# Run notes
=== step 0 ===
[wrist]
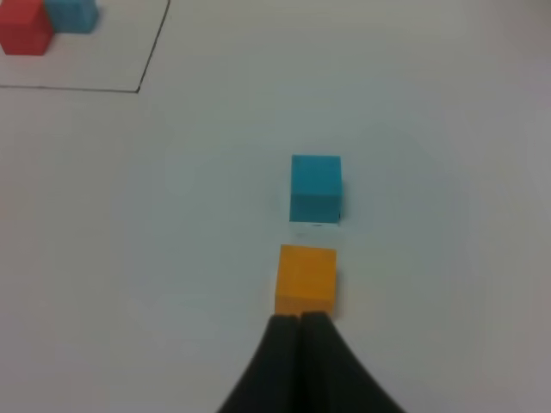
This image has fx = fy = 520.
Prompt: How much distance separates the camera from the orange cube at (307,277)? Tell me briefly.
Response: Looks like 36.2cm.

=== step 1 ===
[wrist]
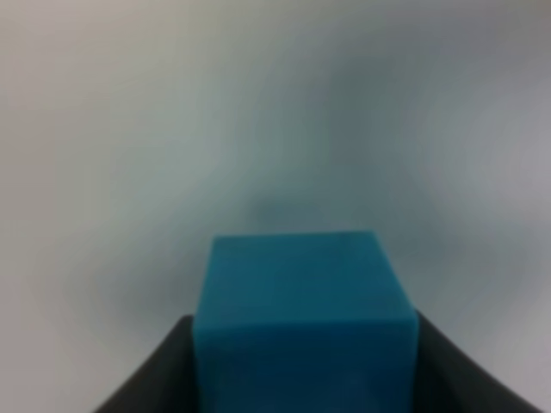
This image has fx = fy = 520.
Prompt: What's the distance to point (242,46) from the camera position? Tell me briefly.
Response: Approximately 14.8cm.

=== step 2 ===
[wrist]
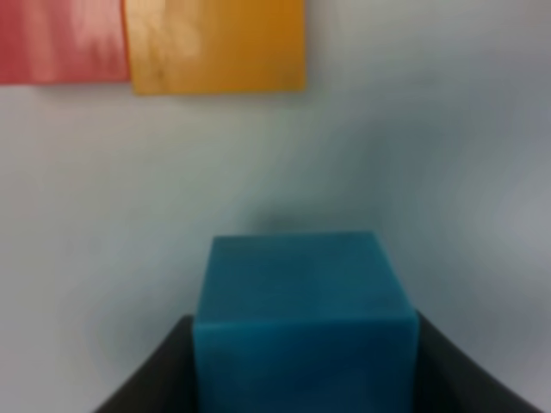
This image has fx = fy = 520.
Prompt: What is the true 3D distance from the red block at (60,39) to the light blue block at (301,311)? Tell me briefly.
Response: 8.7cm

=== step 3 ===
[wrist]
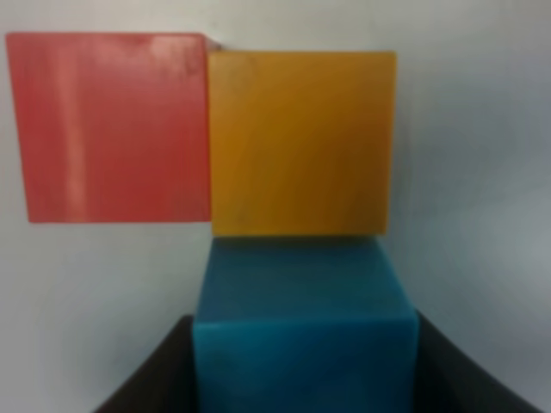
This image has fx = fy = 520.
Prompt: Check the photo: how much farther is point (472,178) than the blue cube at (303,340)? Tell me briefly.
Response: Point (472,178) is farther by 6.2cm.

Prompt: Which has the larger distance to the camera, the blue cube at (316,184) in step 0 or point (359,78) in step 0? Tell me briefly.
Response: The more distant is point (359,78) in step 0.

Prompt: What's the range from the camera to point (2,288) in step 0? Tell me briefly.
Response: It's 38.5cm away.

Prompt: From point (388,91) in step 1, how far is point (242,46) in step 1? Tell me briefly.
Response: Somewhere around 4.6cm.

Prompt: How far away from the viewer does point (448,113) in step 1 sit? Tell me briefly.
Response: Roughly 16.5cm.

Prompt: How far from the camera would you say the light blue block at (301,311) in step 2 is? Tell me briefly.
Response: 9.8cm.

